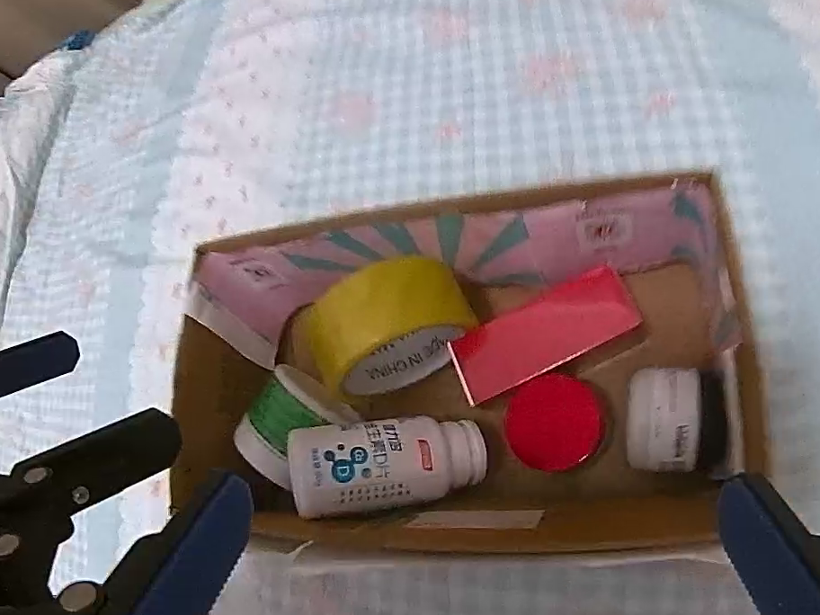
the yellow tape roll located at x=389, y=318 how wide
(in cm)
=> About 8.7 centimetres.
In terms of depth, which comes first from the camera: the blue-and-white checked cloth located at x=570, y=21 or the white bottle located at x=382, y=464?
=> The white bottle.
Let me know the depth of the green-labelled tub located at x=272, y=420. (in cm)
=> About 29.8 centimetres.
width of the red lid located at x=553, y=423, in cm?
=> About 5.4 centimetres.
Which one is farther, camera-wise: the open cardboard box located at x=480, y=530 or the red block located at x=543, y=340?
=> The red block.
